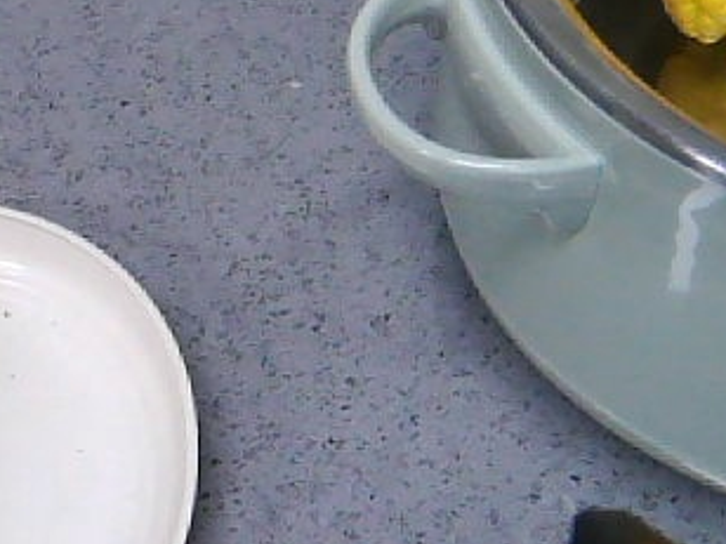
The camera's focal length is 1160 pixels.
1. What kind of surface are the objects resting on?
A speckled blue-grey surface
2. Quick one: depth of the spot at pixel <588, 307>, in millimetres? Number only.
283
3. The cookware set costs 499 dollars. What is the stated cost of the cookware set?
499 dollars
4. Depth reading at the spot at pixel <53, 177>, in millimetres? Number only.
391
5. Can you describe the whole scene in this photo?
A pale green pot or dish with a loop handle and a metallic inner rim sits at the right, with something yellow inside it. A white round dish is partly visible at the left, and a small dark object pokes in at the bottom edge. They are on a speckled blue-grey surface.
6. Please give distance of the spot at pixel <588, 307> from the white plate at <36, 427>. Give it in millimetres. Number only.
158
7. Which one is closer up, the spot at pixel <489, 147> or the white plate at <36, 427>?
spot at pixel <489, 147>
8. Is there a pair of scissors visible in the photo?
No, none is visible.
